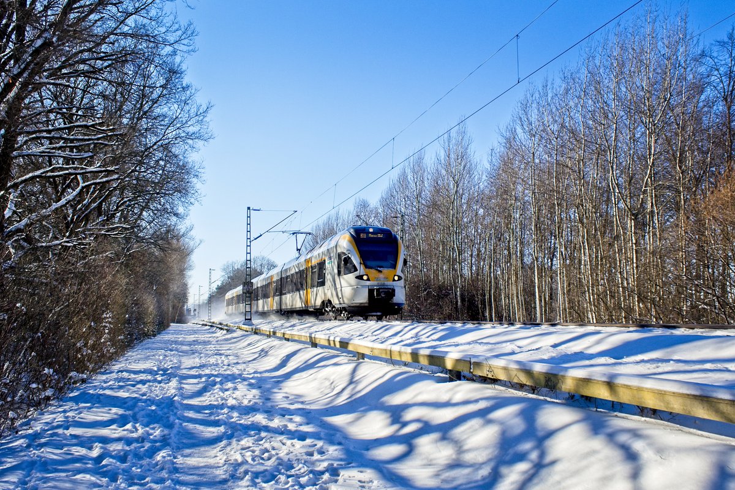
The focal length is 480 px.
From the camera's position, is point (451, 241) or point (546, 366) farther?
point (451, 241)

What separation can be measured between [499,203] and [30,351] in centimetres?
2838

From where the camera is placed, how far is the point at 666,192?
1648 cm

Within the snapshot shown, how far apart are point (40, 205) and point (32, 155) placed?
5128 mm

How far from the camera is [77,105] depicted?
1162 centimetres

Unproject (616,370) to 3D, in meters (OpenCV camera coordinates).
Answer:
(2.36, 1.19, 4.58)

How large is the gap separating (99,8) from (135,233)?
12758mm

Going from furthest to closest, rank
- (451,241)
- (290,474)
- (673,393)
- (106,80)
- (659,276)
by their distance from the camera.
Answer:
(451,241) > (659,276) > (106,80) > (290,474) > (673,393)

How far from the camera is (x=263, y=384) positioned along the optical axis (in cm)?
849

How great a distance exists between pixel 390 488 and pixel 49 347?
541cm

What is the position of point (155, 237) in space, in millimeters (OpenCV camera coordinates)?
(-9238, -333, 21016)

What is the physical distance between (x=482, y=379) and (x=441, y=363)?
0.60 metres

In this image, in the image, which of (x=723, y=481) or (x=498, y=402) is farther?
(x=498, y=402)

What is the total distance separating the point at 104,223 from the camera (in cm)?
1758

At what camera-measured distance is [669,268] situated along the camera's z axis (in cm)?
1070

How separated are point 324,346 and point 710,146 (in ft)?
46.2

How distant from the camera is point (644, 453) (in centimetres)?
283

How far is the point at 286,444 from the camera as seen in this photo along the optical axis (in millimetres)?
4695

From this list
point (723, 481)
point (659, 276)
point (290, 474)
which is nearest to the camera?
point (723, 481)

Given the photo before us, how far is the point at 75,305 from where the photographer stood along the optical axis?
8.08 m

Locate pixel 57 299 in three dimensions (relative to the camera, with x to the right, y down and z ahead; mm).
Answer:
(-4371, 774, 6816)

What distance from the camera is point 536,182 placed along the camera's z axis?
2403 cm

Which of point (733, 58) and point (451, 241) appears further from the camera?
point (451, 241)
